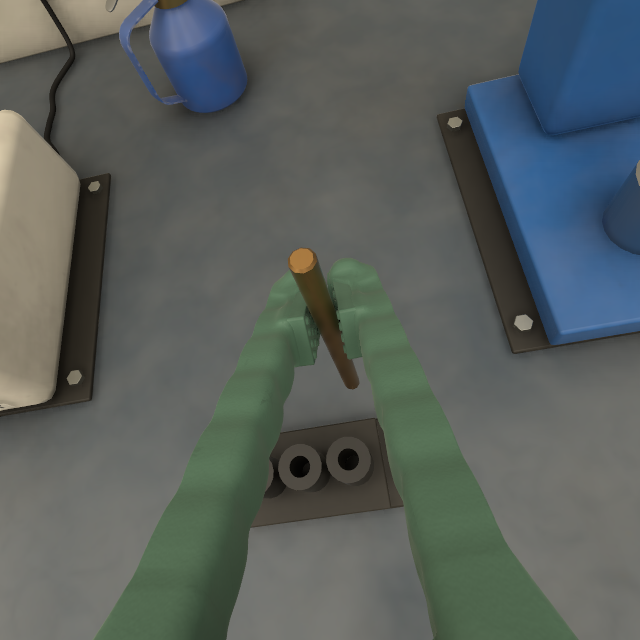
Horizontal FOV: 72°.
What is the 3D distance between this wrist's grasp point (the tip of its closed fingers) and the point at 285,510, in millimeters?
189

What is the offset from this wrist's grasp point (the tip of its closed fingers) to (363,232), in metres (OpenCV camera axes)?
(0.035, -0.066, 0.211)

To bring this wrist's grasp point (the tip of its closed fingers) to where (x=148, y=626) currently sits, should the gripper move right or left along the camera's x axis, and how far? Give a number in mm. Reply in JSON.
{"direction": "left", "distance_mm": 26}

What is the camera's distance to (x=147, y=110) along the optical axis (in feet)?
1.61

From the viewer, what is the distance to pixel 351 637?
273mm

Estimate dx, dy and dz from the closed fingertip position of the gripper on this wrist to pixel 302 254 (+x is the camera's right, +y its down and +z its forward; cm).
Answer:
(-0.8, -0.7, -5.7)

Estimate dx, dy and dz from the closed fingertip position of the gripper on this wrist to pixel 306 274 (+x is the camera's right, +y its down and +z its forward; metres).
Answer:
(-0.006, -0.002, -0.057)

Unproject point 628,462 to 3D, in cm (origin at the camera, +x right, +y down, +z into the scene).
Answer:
(19.8, 9.1, 28.5)

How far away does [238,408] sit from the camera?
103 mm

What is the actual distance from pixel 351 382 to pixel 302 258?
0.365ft

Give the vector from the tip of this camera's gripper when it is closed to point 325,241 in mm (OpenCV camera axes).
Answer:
(2, -59, 214)

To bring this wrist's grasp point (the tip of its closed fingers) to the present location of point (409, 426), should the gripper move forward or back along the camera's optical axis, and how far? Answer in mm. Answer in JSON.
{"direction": "back", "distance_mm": 88}

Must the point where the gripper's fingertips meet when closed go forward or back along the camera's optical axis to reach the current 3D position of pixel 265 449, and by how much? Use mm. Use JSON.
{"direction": "back", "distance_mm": 72}

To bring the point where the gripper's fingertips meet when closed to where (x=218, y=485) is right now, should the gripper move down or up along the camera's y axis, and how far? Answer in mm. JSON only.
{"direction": "down", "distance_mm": 41}

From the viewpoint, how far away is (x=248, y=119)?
460mm

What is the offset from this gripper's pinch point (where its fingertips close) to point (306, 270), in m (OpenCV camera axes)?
(-0.006, -0.003, -0.058)

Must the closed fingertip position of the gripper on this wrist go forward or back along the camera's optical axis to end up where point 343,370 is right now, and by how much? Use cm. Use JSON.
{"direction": "forward", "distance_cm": 2.3}

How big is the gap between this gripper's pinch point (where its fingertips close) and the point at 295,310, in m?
0.03
